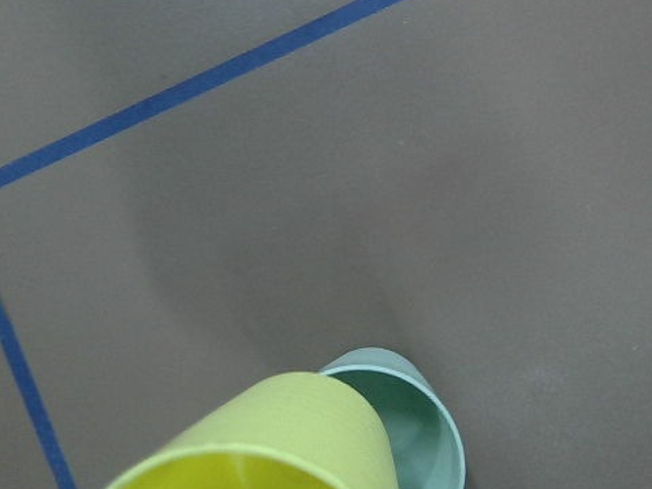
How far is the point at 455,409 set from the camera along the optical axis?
0.320 metres

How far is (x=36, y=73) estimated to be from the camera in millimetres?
338

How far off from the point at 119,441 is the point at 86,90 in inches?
7.33

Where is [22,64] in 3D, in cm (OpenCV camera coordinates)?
(-16.2, -9.6, 33.9)

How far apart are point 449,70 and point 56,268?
0.754 feet

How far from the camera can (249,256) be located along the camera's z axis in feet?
1.080

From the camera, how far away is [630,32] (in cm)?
30.3

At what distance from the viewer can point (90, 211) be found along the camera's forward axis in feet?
1.107

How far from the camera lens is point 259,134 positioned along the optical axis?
0.326 meters

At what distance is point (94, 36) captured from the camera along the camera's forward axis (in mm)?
334

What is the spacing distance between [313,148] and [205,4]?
9.4cm

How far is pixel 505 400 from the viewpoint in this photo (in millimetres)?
317

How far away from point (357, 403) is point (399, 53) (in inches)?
7.75

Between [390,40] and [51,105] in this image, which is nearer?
[390,40]

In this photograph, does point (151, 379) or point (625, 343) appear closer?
point (625, 343)

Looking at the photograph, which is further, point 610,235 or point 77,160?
point 77,160

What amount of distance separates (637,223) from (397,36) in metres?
0.153

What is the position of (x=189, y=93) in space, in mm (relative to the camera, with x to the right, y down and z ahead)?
(-71, -79, 329)

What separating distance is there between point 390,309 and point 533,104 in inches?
4.96

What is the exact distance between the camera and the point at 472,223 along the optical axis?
1.037 feet

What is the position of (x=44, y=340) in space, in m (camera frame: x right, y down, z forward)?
(-0.149, 0.051, 0.343)
